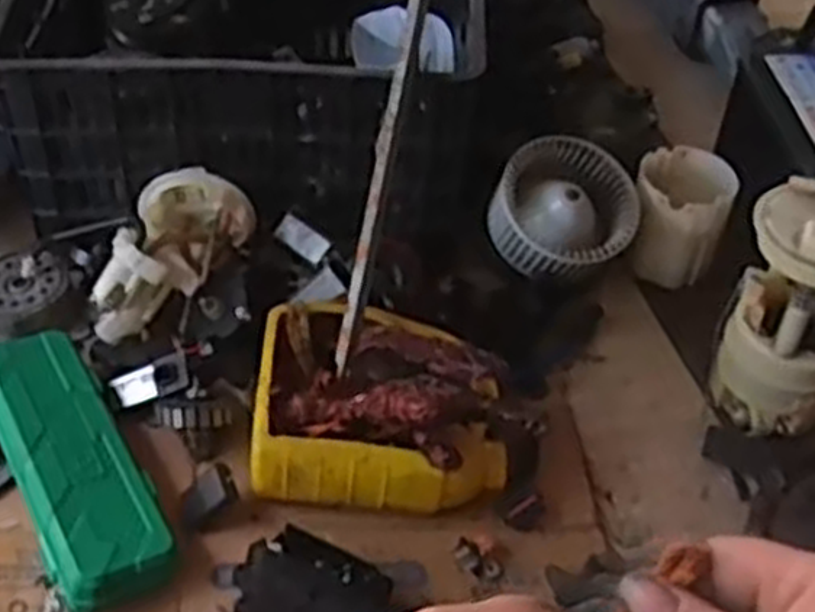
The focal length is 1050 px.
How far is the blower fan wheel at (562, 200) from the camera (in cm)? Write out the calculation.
Edge pixels: (486, 211), (640, 210)
Real size: about 16.3 cm
Size in pixels = sqrt((640 - 486)^2 + (211 - 210)^2) = 154 px
Distance = focal length * real size / size in pixels = 1050 * 16.3 / 154 = 111.1 cm
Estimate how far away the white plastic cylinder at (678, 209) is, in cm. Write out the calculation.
Edge pixels: (680, 145), (679, 288)
Real size: about 15.5 cm
Size in pixels = sqrt((680 - 679)^2 + (288 - 145)^2) = 143 px
Distance = focal length * real size / size in pixels = 1050 * 15.5 / 143 = 113.8 cm
